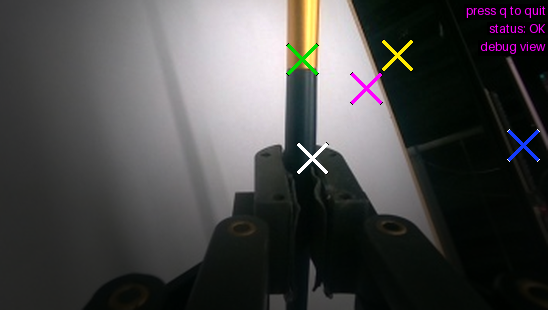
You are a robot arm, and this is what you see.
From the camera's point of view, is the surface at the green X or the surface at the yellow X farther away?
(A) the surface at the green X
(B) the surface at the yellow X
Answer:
(B)
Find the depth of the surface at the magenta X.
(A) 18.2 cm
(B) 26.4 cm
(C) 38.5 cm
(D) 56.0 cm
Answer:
(C)
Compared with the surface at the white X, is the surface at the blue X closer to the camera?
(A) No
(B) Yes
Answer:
(A)
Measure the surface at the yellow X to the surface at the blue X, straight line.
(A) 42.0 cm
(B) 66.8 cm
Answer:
(B)
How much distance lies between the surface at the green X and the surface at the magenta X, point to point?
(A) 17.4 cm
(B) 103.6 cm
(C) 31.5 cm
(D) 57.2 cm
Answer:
(C)
